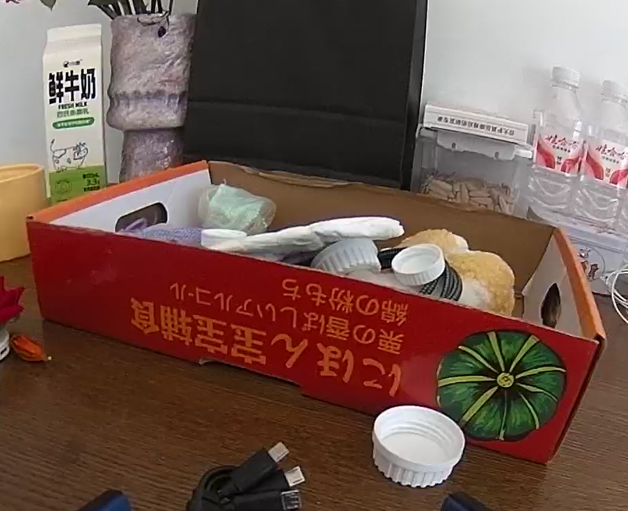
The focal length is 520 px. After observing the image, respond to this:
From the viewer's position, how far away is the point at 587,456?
0.231 m

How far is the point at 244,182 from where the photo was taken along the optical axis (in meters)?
0.489

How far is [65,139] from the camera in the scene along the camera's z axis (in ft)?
1.889

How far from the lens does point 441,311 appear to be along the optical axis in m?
0.218

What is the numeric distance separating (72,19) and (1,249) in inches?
19.71

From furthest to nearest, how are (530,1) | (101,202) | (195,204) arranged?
(530,1) → (195,204) → (101,202)

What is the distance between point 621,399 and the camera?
0.289m

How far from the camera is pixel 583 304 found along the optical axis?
24.3cm

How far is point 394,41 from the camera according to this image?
49.4 centimetres

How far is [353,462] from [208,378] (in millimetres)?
95

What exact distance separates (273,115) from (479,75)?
252 mm

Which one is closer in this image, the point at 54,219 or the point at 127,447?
the point at 127,447

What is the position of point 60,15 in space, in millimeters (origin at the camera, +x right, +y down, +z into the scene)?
(-400, -422, 722)

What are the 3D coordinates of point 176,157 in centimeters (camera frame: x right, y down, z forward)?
(-17.0, -12.8, 63.4)

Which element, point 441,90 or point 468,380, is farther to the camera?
point 441,90

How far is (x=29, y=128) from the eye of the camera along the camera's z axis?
798 mm

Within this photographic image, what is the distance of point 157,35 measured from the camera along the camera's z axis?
1.838 ft

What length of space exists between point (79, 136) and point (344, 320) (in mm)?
491

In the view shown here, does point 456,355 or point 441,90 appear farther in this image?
point 441,90

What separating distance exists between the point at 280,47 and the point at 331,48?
0.185 feet

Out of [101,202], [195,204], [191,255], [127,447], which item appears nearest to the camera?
[127,447]

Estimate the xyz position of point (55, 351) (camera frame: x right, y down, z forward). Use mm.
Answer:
(-156, 52, 281)

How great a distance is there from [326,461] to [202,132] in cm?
46.5
